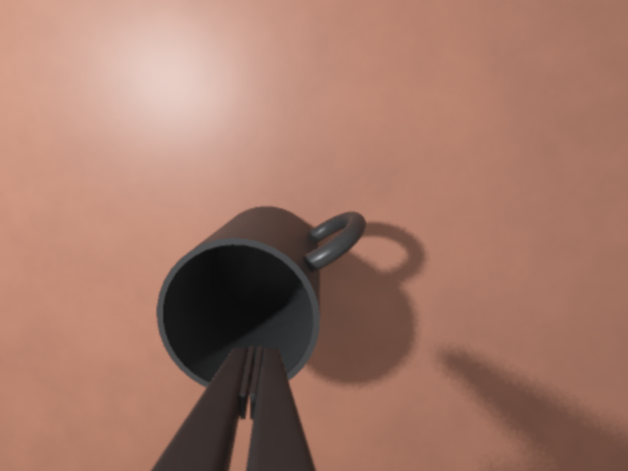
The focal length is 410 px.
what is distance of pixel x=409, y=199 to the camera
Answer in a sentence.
That's 29.1 cm.

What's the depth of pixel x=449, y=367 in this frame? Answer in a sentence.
It's 31.6 cm away.

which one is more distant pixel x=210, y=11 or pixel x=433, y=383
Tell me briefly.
Pixel x=433, y=383, by depth.

